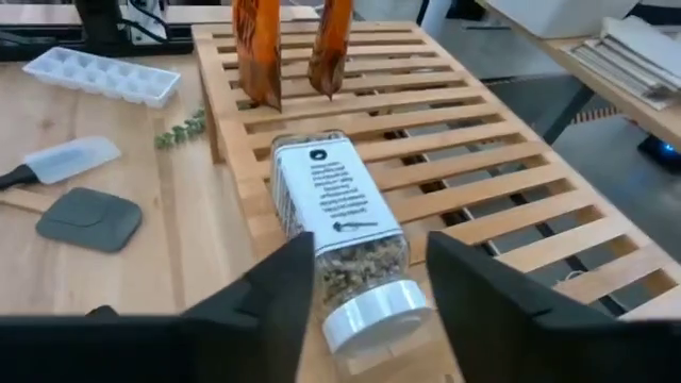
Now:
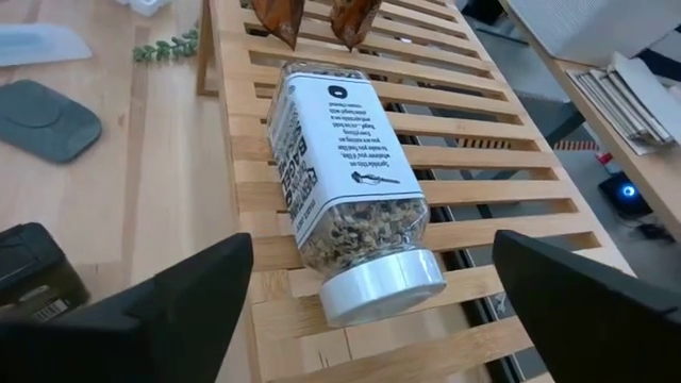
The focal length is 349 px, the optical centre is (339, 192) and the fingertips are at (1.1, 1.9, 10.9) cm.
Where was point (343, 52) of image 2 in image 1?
[324, 102]
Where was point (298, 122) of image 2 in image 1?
[287, 188]
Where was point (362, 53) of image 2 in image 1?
[343, 96]
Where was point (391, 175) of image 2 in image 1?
[369, 218]
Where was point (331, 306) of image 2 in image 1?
[332, 340]
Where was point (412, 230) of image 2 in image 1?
[395, 260]
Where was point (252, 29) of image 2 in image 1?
[244, 103]
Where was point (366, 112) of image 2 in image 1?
[344, 166]
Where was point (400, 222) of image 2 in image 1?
[383, 259]
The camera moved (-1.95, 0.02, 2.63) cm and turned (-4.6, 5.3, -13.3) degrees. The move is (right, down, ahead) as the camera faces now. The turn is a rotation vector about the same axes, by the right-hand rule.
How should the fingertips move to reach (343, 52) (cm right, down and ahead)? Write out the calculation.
In image 1: (324, 102)
Lens distortion: small
Without the rotation = (324, 102) rotated by (4.6, -5.3, 13.3) degrees = (316, 66)
Disparity in x = 316 - 343 = -27 px
Pixels from centre = 316 - 339 = -23 px
Depth = (focal length * move right - pixels from centre * move ahead) / disparity = (349 * (-1.95) - (-23) * 2.63) / (-27) = (-680.55 - (-60.49)) / (-27) = -620.06 / (-27) = 23.0 cm
Right of the camera = (x - centre x) * depth / focal length = (343 - 339) * 23.0 / 349 = 0.3 cm
Down from the camera = (y - centre y) * depth / focal length = (52 - 192) * 23.0 / 349 = -9.2 cm
From the fingertips = (right, down, depth) - fingertips = (0.3, -9.2, 23.0) - (1.1, 1.9, 10.9) = (-0.8, -11.1, 12.1) cm
Between the fingers? no
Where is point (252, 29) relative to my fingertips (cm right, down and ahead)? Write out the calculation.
In image 1: (244, 103)
Lens distortion: small
Without the rotation = (244, 103) rotated by (4.6, -5.3, 13.3) degrees = (233, 45)
Disparity in x = 233 - 252 = -19 px
Pixels from centre = 233 - 339 = -106 px
Depth = (focal length * move right - pixels from centre * move ahead) / disparity = (349 * (-1.95) - (-106) * 2.63) / (-19) = (-680.55 - (-278.78)) / (-19) = -401.77 / (-19) = 21.1 cm
Right of the camera = (x - centre x) * depth / focal length = (252 - 339) * 21.1 / 349 = -5.3 cm
Down from the camera = (y - centre y) * depth / focal length = (29 - 192) * 21.1 / 349 = -9.9 cm
From the fingertips = (right, down, depth) - fingertips = (-5.3, -9.9, 21.1) - (1.1, 1.9, 10.9) = (-6.4, -11.8, 10.2) cm
Between the fingers? no
